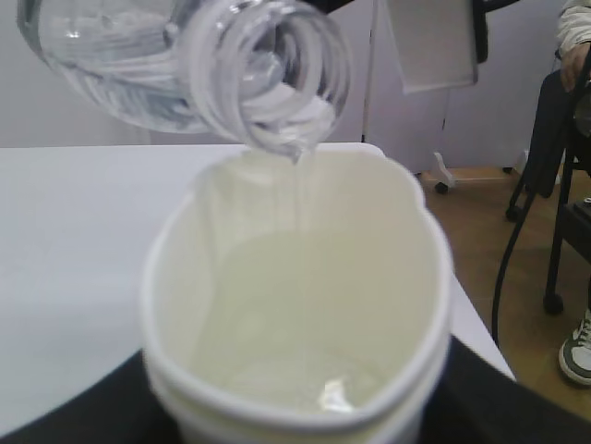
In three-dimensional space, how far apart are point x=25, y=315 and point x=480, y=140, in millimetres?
1987

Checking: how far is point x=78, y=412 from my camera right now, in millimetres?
69

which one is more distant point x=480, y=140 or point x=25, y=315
point x=480, y=140

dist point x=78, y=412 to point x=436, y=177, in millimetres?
2049

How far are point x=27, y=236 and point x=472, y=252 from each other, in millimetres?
1511

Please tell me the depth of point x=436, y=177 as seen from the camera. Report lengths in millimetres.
2004

